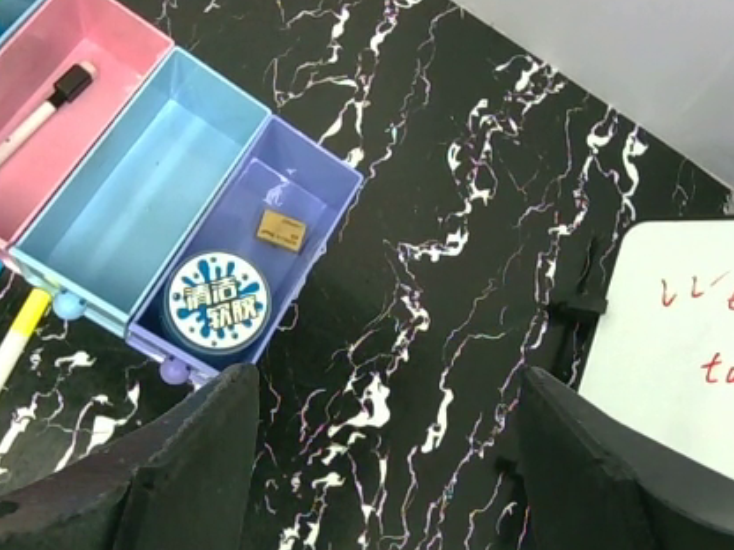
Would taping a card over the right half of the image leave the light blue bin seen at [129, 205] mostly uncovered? Yes
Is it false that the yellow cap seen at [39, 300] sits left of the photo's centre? No
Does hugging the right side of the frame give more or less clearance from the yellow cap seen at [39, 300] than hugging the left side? More
